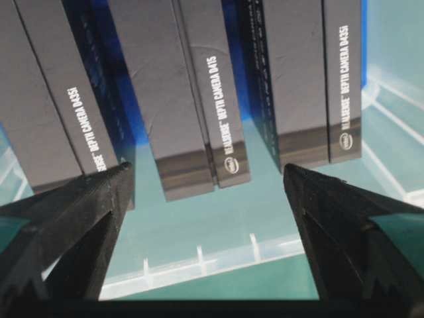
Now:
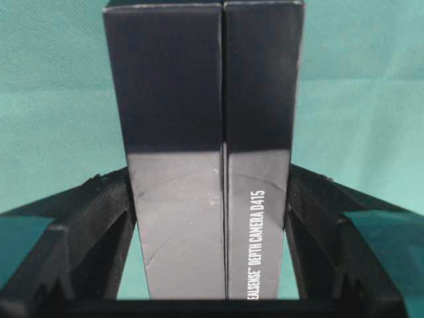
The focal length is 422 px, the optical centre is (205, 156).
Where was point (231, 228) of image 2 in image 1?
out of view
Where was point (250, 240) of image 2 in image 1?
out of view
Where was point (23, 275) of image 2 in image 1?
on the gripper
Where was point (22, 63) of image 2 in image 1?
hidden
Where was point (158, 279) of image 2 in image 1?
out of view
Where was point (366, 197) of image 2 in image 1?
on the gripper
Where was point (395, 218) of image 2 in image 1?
on the gripper
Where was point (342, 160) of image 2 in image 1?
[292, 261]
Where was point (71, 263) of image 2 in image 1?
on the gripper
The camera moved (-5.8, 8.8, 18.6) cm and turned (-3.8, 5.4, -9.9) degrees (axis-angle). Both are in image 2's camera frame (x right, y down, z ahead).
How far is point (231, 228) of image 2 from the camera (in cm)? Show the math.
In image 1: out of view, so can't triangulate
Depth by eye: about 14.4 cm
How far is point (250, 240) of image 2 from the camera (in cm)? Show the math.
In image 1: out of view, so can't triangulate
Depth by eye: about 14.7 cm
